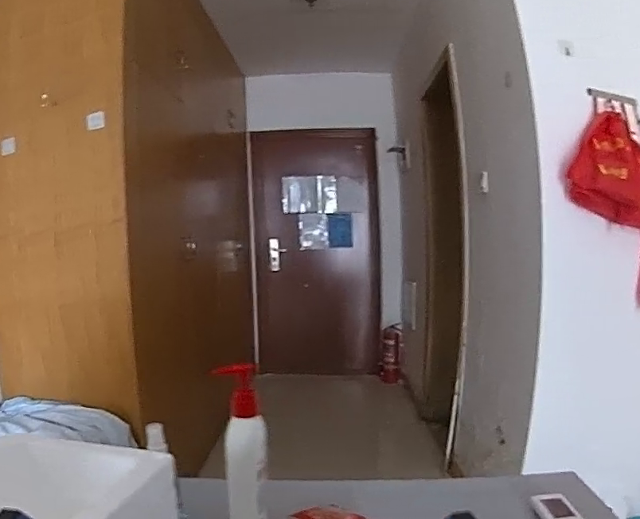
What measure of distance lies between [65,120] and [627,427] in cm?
214.1

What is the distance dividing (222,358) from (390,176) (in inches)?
82.78

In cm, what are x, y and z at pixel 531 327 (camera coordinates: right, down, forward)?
(66.6, 17.6, 142.1)

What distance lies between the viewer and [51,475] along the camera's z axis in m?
0.341

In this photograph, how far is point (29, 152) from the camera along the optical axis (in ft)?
4.808

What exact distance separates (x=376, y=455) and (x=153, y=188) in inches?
67.06

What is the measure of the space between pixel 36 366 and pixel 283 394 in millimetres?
2189

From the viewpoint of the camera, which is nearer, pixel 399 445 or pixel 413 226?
pixel 399 445

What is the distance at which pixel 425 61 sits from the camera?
2.702 m

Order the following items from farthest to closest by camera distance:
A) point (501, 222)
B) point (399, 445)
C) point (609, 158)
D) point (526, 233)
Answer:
point (399, 445), point (501, 222), point (526, 233), point (609, 158)

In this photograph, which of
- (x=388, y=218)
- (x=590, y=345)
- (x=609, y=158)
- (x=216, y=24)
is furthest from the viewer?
(x=388, y=218)

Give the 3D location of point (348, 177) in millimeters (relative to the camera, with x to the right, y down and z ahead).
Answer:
(241, -675, 3973)

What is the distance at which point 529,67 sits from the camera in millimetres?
1335

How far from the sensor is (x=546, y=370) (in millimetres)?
1348

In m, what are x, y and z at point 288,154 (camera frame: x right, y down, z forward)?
(-0.235, -0.873, 3.976)

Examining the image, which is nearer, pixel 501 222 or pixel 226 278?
pixel 501 222

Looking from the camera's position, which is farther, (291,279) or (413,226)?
(291,279)

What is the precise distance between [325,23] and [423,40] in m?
0.713

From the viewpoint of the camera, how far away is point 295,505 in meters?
0.547

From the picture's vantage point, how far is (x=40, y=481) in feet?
1.121

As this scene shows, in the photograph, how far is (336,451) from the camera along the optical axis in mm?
2425

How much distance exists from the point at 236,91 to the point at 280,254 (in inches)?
53.56

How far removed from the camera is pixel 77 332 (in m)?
1.478
